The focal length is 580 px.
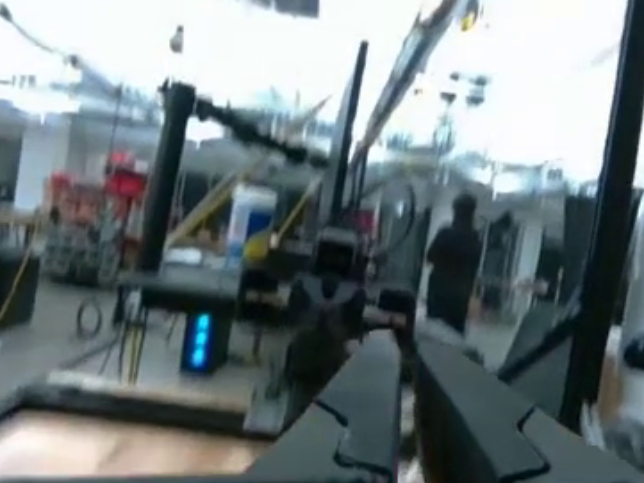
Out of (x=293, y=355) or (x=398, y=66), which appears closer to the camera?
(x=293, y=355)

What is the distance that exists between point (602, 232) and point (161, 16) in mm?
4172

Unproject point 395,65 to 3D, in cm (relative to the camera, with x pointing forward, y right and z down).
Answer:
(376.0, 47.9, -114.5)

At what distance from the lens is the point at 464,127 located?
14.556ft

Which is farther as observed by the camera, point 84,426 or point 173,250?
point 173,250

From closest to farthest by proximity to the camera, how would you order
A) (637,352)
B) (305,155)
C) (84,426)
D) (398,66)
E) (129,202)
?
(84,426), (637,352), (305,155), (398,66), (129,202)

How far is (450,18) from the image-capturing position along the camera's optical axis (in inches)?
110.17

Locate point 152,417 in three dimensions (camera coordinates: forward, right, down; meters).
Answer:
(0.739, -0.214, 0.224)

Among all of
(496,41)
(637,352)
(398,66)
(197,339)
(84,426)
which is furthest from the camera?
(496,41)

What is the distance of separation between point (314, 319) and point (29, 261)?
12.506 feet

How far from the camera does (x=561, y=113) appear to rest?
4253 millimetres

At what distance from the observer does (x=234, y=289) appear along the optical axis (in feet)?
3.617

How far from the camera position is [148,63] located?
4.592 metres

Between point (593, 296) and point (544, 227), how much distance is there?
401.4 centimetres

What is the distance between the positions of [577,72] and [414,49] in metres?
1.649

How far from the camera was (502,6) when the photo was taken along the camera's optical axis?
3681 millimetres

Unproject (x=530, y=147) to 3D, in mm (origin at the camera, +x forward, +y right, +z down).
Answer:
(4353, 1603, -725)

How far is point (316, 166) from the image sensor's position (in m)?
1.348

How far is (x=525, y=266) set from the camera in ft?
14.468

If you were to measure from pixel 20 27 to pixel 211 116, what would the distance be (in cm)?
407.0

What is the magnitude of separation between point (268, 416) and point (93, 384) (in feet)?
0.843

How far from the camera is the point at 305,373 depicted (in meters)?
0.751

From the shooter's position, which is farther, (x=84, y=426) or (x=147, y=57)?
(x=147, y=57)
